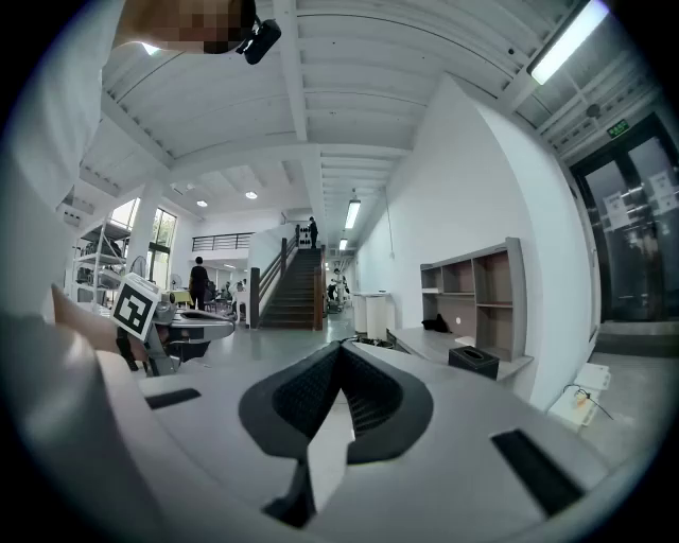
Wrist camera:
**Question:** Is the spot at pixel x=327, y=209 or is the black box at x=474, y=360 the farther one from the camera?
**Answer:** the spot at pixel x=327, y=209

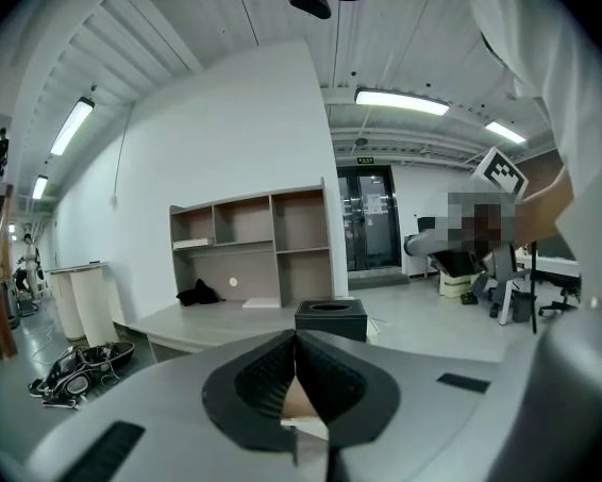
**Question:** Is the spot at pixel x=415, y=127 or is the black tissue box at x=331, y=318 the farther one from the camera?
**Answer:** the spot at pixel x=415, y=127

